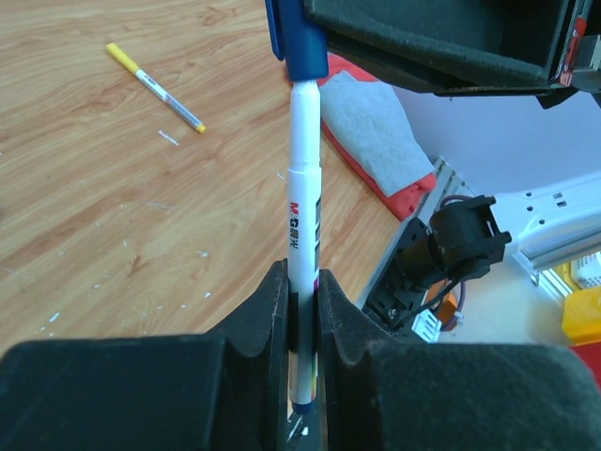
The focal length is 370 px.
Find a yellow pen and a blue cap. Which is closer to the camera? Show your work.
Yellow pen: at (192, 121), depth ≈ 43.3 cm
Blue cap: at (299, 44), depth ≈ 8.8 cm
Compare the depths: 8.8 < 43.3
Answer: blue cap
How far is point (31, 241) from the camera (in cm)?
29.9
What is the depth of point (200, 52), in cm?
50.4
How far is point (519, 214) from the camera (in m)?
0.394
